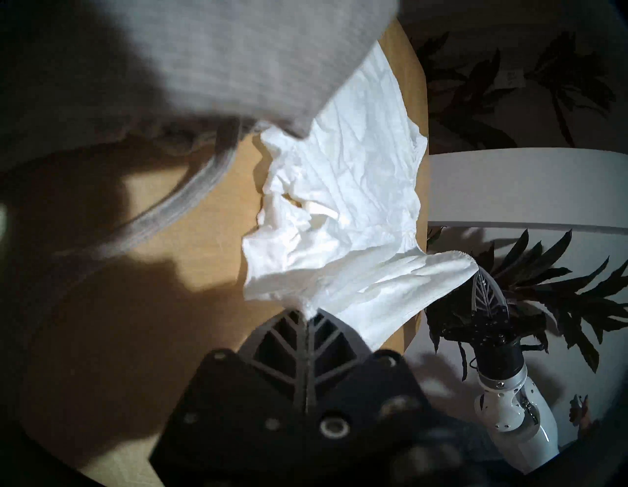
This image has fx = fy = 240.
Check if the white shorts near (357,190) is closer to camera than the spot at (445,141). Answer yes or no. Yes.
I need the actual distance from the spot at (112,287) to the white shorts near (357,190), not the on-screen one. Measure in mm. 184 mm.
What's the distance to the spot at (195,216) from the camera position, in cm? 10.5 cm.
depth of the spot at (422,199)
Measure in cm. 47.2 cm.
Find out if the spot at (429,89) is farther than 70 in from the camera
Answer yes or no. No.
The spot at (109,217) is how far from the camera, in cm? 7.7 cm.
